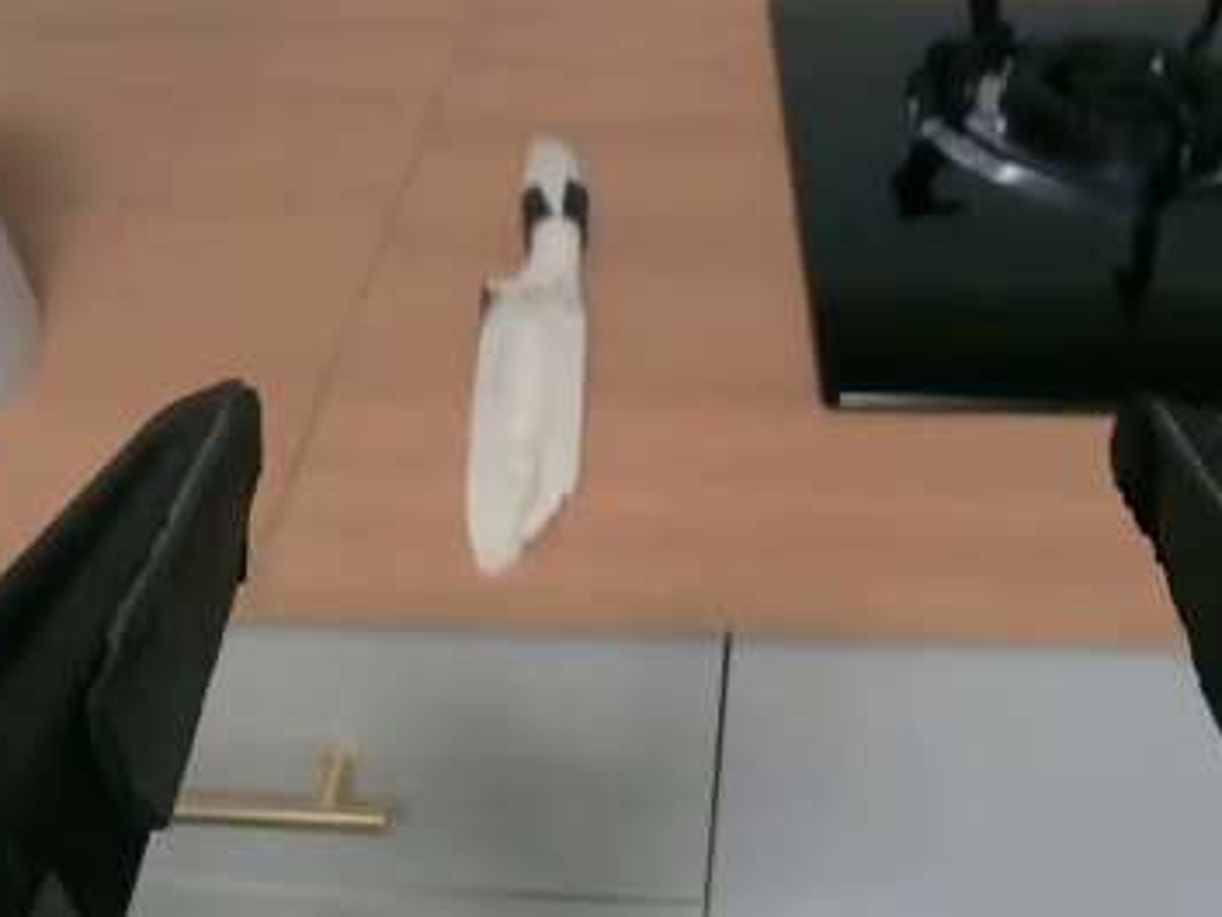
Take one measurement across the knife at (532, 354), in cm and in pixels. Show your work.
True size ≈ 4.0 cm
Opposite edges: (477, 351), (584, 358)
Size in the image = √((584 − 477)² + (358 − 351)²) = 107 px
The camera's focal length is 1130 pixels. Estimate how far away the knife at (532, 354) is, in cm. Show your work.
Depth = focal length × true size / size in the image = 1130 × 4.0 / 107 = 42.2 cm
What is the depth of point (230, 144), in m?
0.56
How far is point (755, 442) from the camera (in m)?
0.39
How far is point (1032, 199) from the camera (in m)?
0.49
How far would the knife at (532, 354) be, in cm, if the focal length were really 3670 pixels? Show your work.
Depth = focal length × true size / size in the image = 3670 × 4.0 / 107 = 137.2 cm
